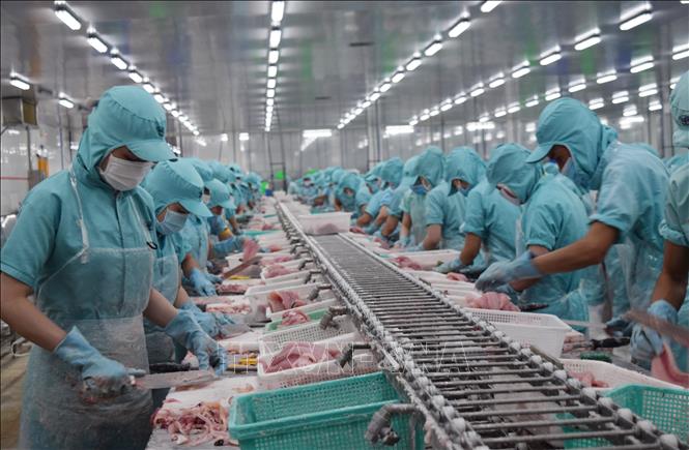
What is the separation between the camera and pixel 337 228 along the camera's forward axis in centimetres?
905

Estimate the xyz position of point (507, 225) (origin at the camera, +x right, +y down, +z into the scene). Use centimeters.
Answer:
(141, 0, 615)

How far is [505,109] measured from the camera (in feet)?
85.8

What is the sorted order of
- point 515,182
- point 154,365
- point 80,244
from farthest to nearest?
point 515,182, point 154,365, point 80,244

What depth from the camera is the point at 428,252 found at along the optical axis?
700 centimetres

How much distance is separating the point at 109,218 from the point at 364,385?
1.38 m

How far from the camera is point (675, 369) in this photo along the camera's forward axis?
2873 mm

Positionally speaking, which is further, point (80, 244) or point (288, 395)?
point (80, 244)

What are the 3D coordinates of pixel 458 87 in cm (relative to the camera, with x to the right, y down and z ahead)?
(327, -395, 2039)

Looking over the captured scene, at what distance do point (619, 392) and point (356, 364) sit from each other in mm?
943

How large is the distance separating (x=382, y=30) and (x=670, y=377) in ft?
35.2

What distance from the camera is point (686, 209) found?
3.17 meters

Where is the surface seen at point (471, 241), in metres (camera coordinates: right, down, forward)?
(1.12, 0.15, 6.24)

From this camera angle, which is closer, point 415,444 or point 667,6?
point 415,444

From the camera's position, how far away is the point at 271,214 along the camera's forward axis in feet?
51.2

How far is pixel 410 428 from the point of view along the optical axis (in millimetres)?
2010

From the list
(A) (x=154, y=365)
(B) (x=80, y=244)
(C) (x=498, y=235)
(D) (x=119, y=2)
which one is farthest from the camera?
(D) (x=119, y=2)

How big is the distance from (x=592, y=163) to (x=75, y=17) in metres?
8.41

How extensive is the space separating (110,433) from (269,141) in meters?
25.1

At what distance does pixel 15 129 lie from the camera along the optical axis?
53.2 feet

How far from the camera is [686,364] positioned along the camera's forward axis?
3408 millimetres

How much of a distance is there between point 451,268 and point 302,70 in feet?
36.5

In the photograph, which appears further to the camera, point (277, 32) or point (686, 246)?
point (277, 32)
